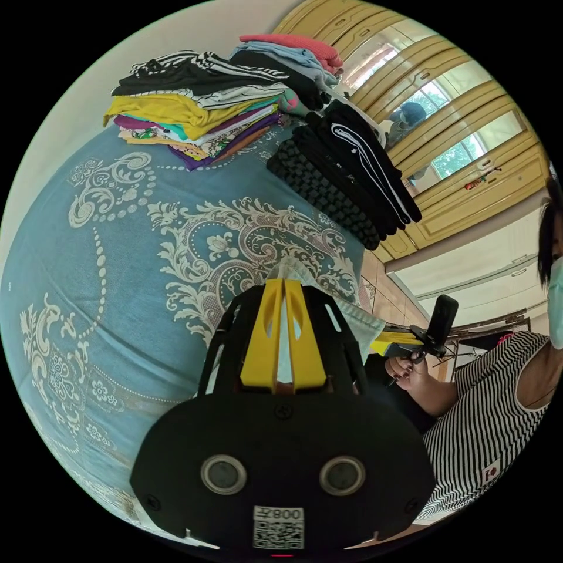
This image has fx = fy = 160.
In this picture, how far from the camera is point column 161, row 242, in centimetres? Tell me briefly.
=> 26.5 cm or so.
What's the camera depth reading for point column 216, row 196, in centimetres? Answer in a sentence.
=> It's roughly 34.0 cm from the lens.
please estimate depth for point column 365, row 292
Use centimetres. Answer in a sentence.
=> It's 146.8 cm away.
